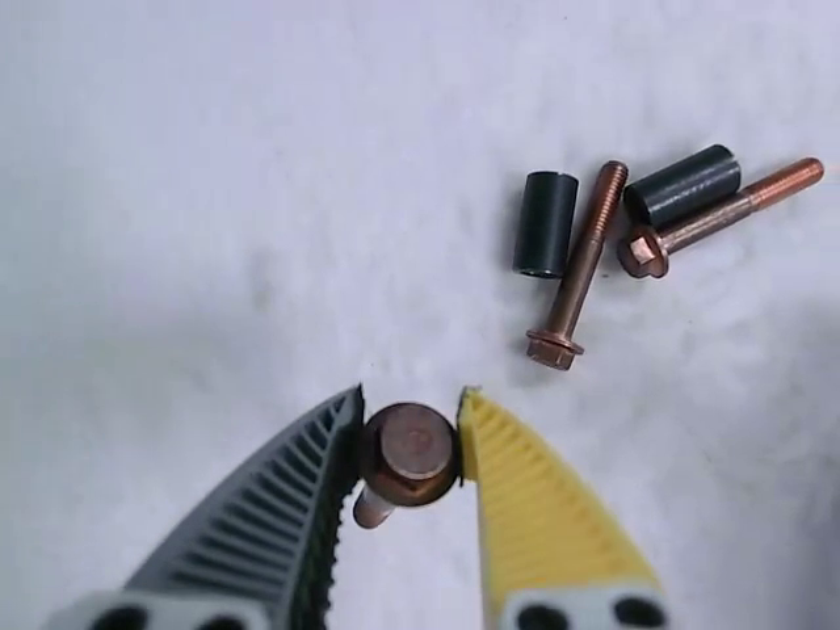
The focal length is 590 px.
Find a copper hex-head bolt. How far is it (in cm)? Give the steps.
Position in the image: (646, 250)
Opposite edges: (623, 267), (798, 160)
Span in the image = sqrt((798 - 623)^2 + (267 - 160)^2) = 205 px
Real span ≈ 7.0 cm
Distance from the camera = focal length * real span / span in the image = 590 * 7.0 / 205 = 20.1 cm
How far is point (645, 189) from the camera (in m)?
0.20
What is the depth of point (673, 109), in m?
0.21
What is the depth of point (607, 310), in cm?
21.2
